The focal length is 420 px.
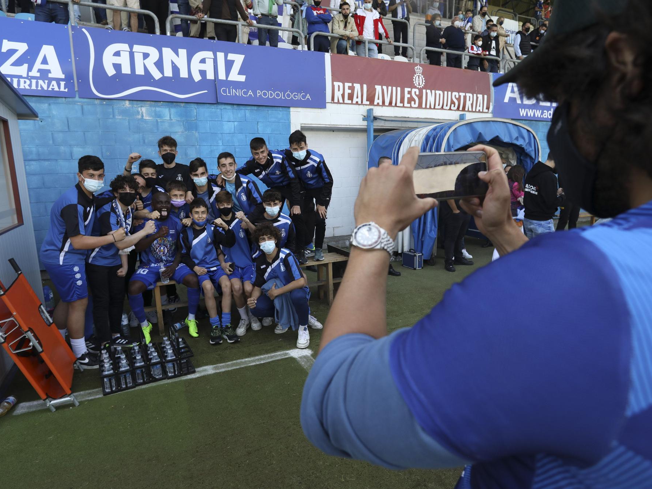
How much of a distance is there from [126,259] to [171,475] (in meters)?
2.81

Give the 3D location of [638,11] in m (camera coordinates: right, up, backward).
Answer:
(0.37, 0.28, -0.50)

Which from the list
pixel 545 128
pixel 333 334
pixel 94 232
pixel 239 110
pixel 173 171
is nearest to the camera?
pixel 333 334

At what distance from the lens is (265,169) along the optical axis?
5.85 metres

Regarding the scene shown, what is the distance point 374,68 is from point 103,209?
6094 mm

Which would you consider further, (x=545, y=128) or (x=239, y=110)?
(x=545, y=128)

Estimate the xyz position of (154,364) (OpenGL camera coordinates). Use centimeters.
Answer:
(-154, -108, -372)

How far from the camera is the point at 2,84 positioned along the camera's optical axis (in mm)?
3527

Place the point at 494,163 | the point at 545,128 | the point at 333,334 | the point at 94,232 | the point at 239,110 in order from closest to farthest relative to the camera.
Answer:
the point at 333,334, the point at 494,163, the point at 94,232, the point at 239,110, the point at 545,128

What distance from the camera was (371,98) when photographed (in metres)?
8.33

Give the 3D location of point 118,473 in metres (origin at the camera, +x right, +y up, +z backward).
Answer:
(-1.24, -1.37, -2.49)

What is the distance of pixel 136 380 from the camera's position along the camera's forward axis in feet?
11.7

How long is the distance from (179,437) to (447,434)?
2.83 meters

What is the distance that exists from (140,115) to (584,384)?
7061 millimetres

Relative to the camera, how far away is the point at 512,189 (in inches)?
270

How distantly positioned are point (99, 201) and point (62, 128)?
2.80m

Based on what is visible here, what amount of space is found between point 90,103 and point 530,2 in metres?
18.8

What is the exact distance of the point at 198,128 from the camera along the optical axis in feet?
22.4

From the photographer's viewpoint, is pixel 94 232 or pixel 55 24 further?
pixel 55 24

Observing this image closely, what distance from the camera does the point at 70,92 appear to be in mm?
5872

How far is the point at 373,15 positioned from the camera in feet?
31.8

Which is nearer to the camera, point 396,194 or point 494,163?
point 396,194

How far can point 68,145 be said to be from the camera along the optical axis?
19.7 ft
